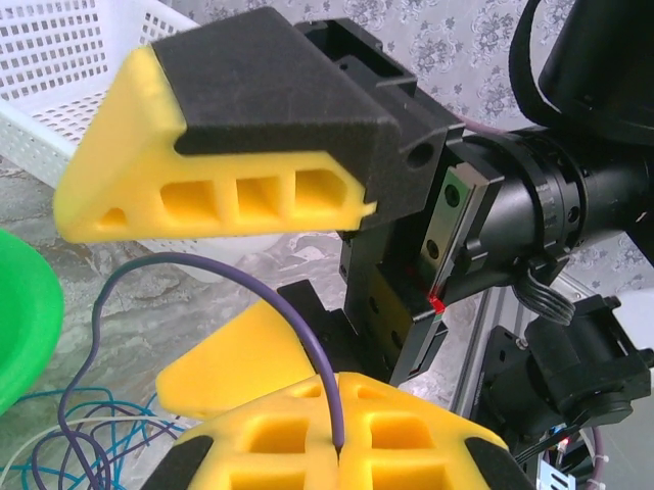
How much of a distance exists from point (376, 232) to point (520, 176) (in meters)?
0.050

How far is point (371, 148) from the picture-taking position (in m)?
0.067

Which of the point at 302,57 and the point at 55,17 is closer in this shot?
the point at 302,57

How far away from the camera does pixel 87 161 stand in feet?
0.239

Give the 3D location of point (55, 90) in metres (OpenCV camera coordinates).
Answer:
(-0.301, -0.169, 0.432)

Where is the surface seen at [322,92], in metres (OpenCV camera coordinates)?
(-0.002, -0.026, 0.069)

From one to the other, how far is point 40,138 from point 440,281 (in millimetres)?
284

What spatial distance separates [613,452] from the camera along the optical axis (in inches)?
16.73

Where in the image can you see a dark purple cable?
(211, 270)

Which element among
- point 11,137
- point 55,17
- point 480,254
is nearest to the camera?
point 480,254

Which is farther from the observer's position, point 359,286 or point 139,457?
point 139,457

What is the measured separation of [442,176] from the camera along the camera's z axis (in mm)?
104

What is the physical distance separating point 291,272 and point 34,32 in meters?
0.349

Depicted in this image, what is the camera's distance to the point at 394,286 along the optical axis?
0.404 ft

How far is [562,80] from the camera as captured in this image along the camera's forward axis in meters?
0.129

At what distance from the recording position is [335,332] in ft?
0.544

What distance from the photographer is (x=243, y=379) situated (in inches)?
5.94

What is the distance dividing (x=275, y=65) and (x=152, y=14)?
1.629 feet
